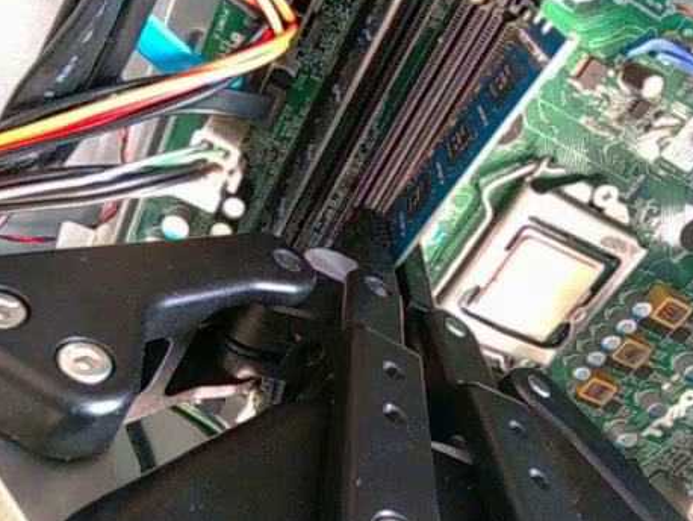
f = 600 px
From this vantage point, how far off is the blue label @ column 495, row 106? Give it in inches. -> 5.5in
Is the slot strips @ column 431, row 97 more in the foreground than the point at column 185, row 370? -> no
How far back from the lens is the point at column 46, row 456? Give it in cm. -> 6.9cm
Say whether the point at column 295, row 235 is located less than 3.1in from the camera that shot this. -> no
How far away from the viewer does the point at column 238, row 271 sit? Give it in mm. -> 107mm
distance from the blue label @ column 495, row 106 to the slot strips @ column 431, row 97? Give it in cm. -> 2.2cm
